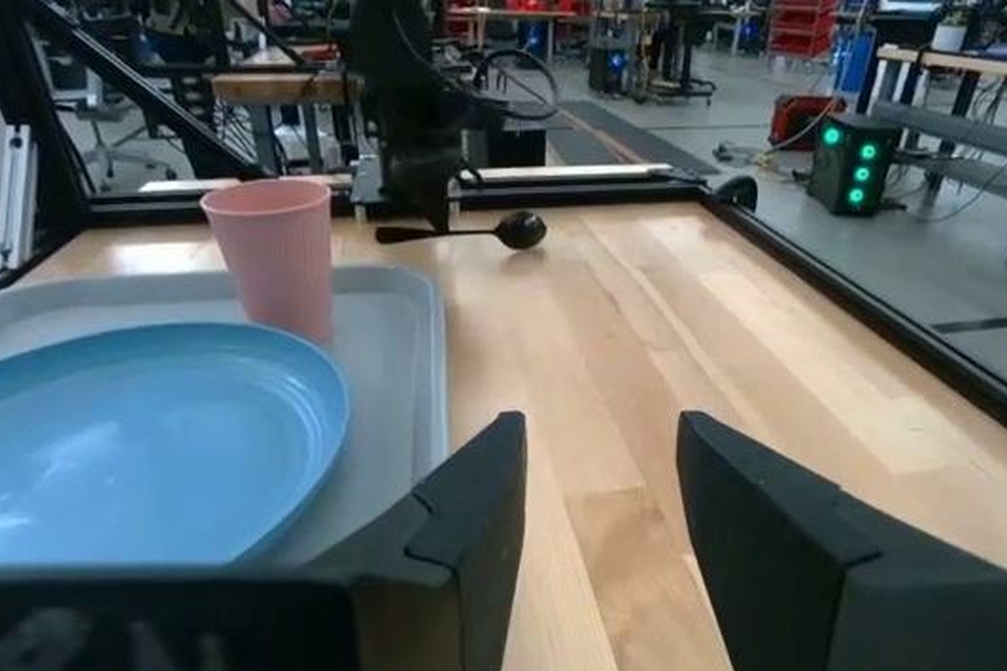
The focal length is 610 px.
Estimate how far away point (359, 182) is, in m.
0.76
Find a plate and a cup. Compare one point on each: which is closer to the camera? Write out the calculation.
Plate: at (140, 441), depth ≈ 34.1 cm
Cup: at (267, 214), depth ≈ 37.9 cm
Comparison: 34.1 < 37.9
Closer: plate
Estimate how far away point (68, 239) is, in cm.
63.0
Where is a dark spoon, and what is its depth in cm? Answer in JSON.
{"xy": [518, 229], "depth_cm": 61.6}
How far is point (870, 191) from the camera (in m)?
3.48
